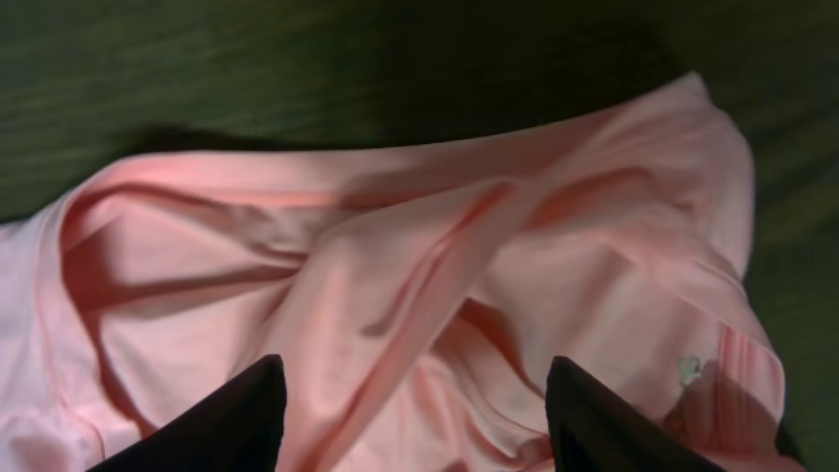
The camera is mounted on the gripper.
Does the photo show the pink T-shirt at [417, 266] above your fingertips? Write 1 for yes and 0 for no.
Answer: 1
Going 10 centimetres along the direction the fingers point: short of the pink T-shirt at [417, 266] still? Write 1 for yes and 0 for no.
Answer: 0
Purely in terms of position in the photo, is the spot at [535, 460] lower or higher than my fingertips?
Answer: lower
